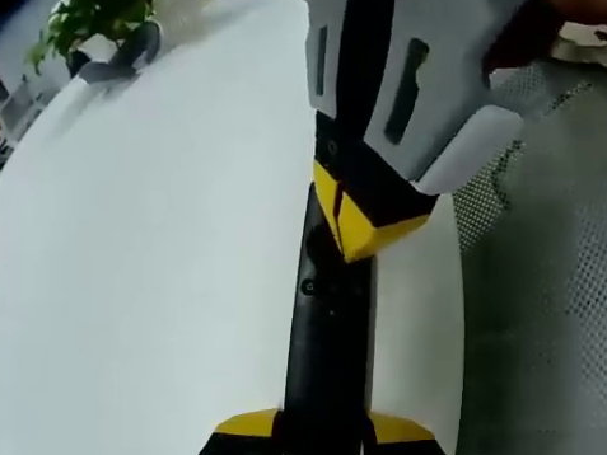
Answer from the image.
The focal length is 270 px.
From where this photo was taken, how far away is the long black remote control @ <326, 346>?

Approximately 11.6 cm.

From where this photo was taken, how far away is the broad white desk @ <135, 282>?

Approximately 16.0 cm.

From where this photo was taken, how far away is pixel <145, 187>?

Approximately 20.3 cm.

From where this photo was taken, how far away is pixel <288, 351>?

Approximately 12.2 cm.

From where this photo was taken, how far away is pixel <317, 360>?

Approximately 11.2 cm.

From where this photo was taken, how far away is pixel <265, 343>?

Approximately 13.4 cm.

